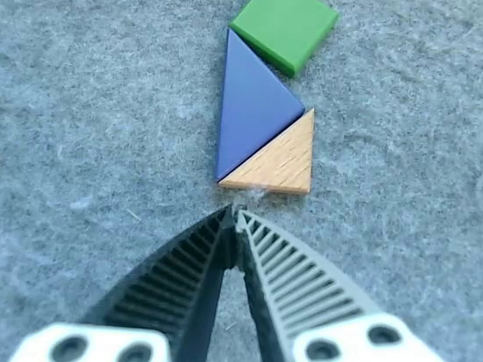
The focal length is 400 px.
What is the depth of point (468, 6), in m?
0.181
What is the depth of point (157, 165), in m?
0.155
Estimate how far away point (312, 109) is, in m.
0.157
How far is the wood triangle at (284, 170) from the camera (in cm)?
15.3
